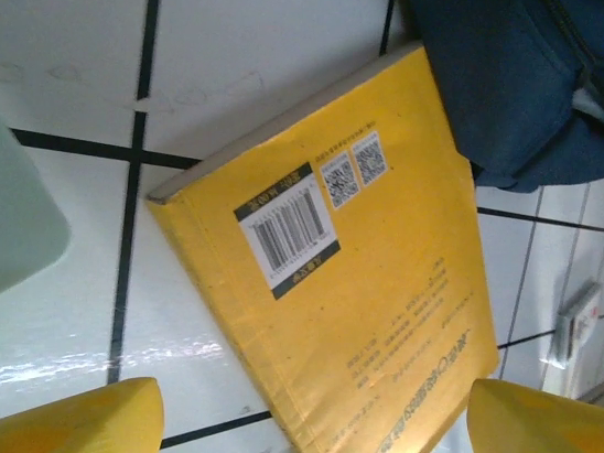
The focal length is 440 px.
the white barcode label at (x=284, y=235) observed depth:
155 mm
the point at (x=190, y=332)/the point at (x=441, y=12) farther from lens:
The point at (x=441, y=12)
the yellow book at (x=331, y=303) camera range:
175 mm
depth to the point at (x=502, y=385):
82 mm
